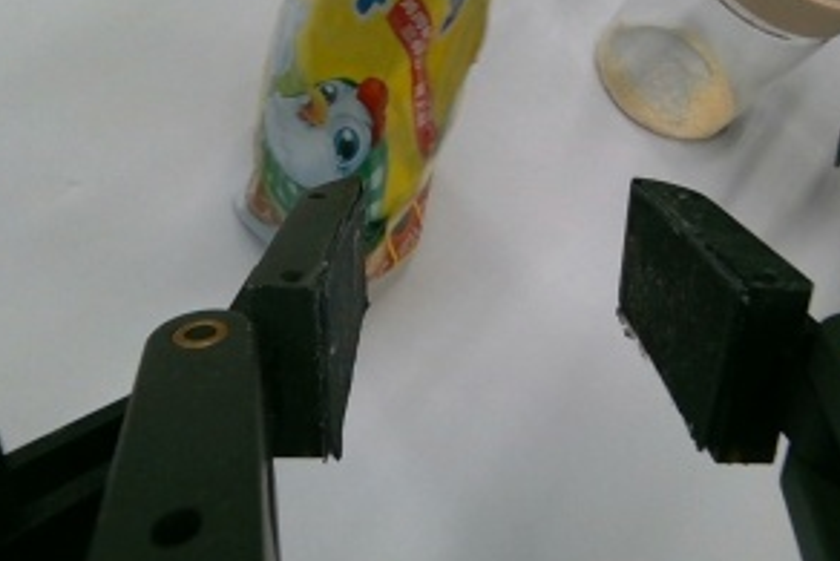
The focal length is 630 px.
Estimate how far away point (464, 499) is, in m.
0.213
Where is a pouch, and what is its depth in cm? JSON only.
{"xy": [381, 76], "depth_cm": 15.7}
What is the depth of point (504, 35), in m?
0.309
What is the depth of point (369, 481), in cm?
20.7
